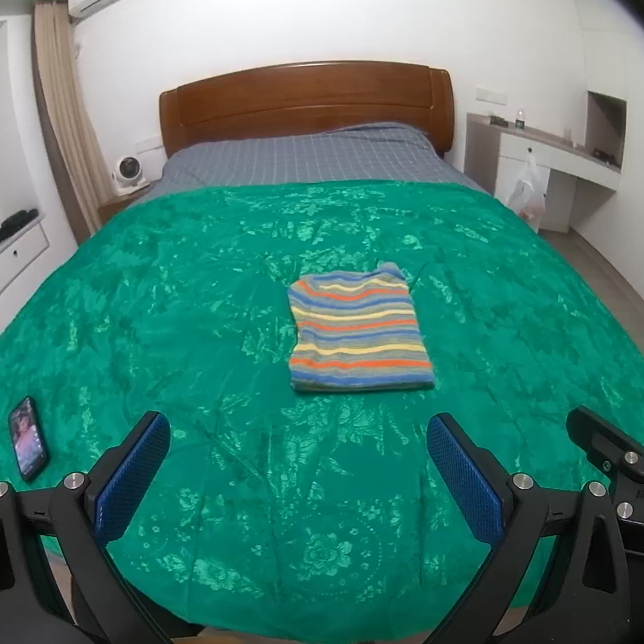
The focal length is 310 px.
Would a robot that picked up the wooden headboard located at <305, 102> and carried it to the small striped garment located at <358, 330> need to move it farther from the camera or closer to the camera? Closer
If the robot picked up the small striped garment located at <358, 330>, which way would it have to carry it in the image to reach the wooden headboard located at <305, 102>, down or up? Up
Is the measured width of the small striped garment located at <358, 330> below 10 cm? No
